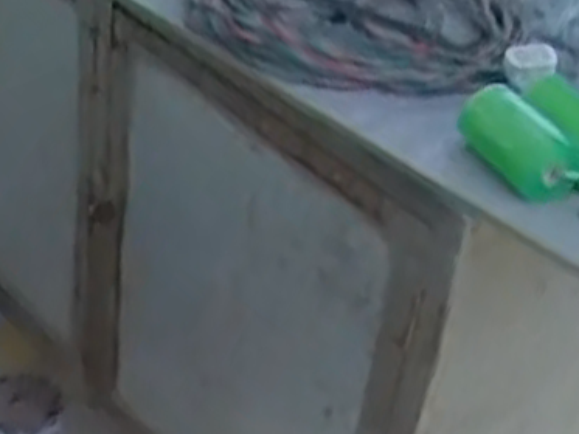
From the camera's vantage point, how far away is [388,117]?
3.198ft

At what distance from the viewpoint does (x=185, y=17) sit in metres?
1.068

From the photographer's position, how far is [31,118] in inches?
57.59

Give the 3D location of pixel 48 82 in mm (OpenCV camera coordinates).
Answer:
(-290, -162, 1377)

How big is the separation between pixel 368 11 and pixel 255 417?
19.43 inches

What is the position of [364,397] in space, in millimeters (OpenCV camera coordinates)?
(72, 174, 1103)

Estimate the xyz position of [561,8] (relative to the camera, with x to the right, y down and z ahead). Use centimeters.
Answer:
(27.9, -21.4, 115.8)

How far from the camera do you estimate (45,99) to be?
140.8 centimetres

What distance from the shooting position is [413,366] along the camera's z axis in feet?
3.451

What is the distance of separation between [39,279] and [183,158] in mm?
534

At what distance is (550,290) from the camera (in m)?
1.070

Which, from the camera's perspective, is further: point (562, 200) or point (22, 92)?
point (22, 92)

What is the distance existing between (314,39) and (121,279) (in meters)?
0.496

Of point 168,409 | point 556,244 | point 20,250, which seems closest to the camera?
point 556,244

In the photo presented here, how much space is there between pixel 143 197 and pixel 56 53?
196 mm

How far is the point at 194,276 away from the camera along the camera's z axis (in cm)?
130.3

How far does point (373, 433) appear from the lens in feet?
3.707

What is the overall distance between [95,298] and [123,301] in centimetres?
5.6

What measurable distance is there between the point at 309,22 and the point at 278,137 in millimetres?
114

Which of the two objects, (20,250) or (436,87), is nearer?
(436,87)

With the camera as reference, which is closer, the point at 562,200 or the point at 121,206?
the point at 562,200

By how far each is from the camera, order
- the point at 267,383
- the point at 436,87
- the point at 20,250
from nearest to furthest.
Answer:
the point at 436,87, the point at 267,383, the point at 20,250

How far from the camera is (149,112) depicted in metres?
1.235
